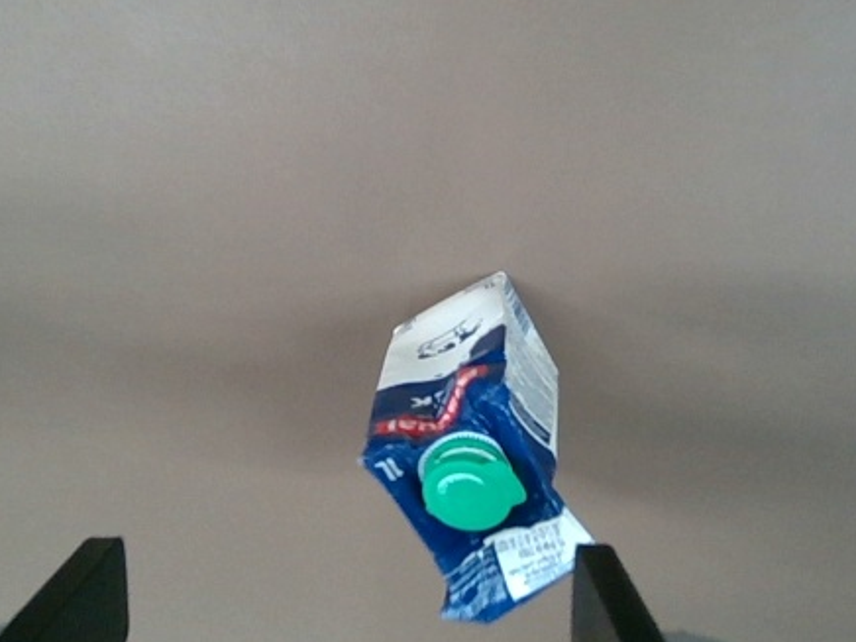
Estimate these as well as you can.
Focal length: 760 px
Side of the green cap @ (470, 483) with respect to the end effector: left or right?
right
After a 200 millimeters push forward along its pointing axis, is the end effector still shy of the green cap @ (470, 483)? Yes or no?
no
